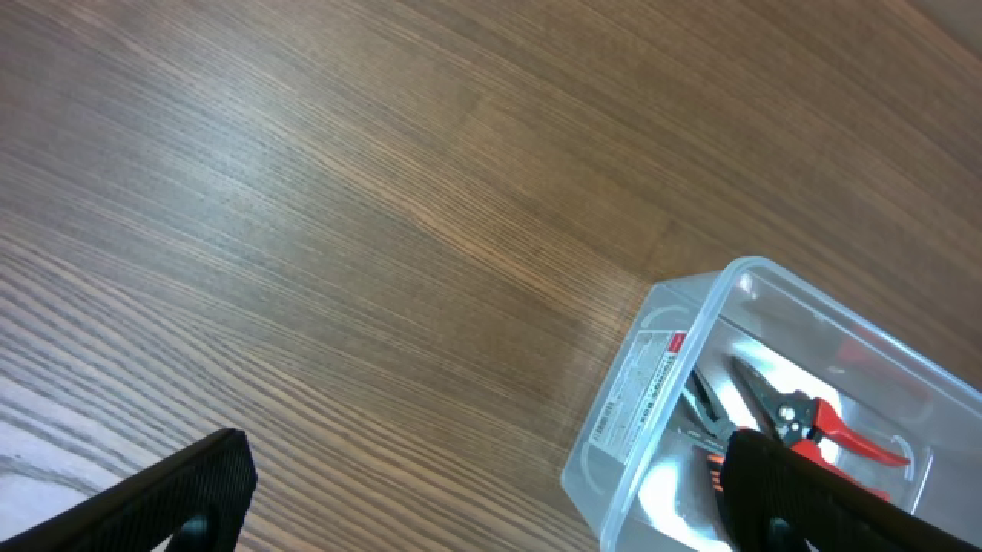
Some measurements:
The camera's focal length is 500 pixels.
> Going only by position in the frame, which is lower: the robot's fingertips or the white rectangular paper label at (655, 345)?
the robot's fingertips
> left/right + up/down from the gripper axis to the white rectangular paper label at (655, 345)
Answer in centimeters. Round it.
right by 10 / down by 9
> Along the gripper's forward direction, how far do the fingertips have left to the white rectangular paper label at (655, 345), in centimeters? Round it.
17
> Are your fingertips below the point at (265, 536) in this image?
no
